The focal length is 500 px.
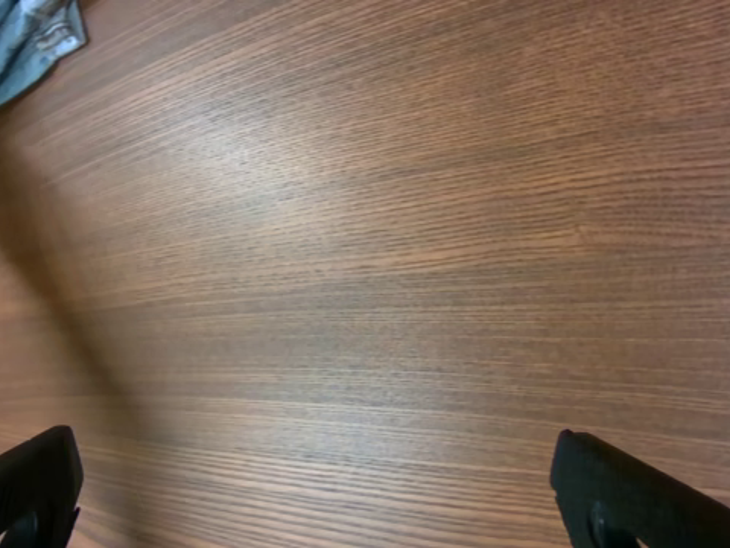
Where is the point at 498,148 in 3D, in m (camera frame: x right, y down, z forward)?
(0.062, -0.059, 0.237)

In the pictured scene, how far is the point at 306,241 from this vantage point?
0.952 ft

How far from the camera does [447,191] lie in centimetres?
25.1

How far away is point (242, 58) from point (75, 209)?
0.191 meters

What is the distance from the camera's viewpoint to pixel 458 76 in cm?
23.4

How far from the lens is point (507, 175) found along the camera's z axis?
23.9 centimetres

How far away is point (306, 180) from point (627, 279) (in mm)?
168

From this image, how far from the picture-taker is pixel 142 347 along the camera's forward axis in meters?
0.373

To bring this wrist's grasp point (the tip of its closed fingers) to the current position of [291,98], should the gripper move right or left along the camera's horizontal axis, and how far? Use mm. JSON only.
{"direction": "left", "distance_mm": 33}

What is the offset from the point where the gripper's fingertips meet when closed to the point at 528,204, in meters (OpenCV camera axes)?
(0.084, -0.067, 0.144)

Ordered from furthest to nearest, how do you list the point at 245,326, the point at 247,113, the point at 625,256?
the point at 245,326 > the point at 247,113 > the point at 625,256

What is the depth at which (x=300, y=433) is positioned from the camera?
0.335 metres

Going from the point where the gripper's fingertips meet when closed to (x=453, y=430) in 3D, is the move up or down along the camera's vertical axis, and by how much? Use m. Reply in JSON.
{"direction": "down", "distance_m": 0.055}

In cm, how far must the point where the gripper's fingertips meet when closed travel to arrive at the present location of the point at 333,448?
24.6

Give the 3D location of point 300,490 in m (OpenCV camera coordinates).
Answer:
(-0.047, 0.155, 0.351)

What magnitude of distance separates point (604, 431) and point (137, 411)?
34.4 cm

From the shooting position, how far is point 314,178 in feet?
0.910

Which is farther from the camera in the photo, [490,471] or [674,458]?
[490,471]

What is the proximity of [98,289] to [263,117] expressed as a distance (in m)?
0.209

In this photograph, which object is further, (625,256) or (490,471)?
(490,471)

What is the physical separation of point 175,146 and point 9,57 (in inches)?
5.59

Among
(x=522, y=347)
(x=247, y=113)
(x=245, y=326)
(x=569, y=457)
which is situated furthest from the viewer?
(x=245, y=326)

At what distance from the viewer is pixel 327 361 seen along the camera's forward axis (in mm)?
309

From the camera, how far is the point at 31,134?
0.357 meters

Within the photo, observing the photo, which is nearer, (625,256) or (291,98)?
(625,256)

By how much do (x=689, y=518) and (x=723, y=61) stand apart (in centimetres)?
19.8

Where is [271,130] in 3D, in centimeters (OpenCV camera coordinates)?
(-5.4, -8.2, 27.9)
